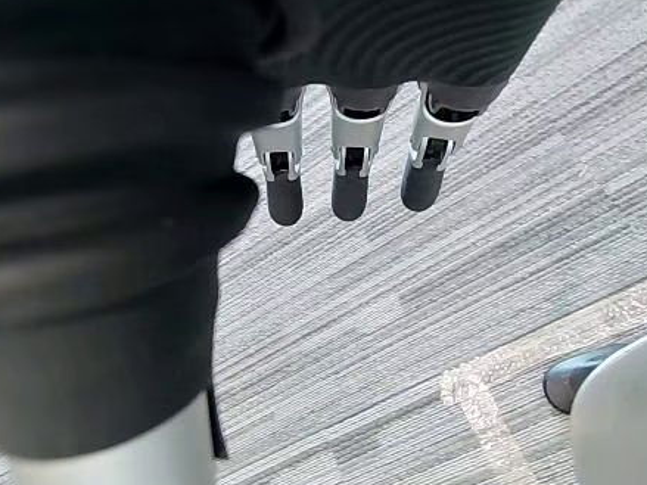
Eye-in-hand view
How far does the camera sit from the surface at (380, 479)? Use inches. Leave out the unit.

23.1

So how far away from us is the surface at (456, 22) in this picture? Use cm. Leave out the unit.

6.6

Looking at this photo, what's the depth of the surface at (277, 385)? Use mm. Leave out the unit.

671

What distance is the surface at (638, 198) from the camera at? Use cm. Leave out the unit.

49.7

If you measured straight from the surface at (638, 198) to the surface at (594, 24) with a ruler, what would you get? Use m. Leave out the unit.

0.217

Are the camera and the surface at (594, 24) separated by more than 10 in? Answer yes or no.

Yes.

